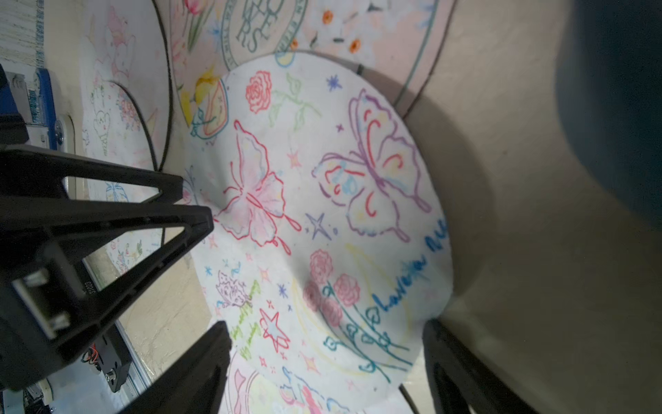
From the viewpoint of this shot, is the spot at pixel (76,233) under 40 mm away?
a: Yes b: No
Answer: b: No
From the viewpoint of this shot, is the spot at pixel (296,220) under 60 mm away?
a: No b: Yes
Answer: a: No
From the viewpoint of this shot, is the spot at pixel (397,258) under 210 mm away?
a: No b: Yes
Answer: b: Yes
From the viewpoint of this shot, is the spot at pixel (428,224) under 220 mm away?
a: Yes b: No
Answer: a: Yes
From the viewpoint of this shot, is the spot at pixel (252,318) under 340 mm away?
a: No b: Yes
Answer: b: Yes
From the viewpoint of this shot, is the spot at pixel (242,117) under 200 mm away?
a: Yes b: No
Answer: a: Yes
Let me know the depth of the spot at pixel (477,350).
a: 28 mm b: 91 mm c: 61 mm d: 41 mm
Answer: b: 91 mm
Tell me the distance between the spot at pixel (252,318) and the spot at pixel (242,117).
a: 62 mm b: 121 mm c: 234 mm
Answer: b: 121 mm
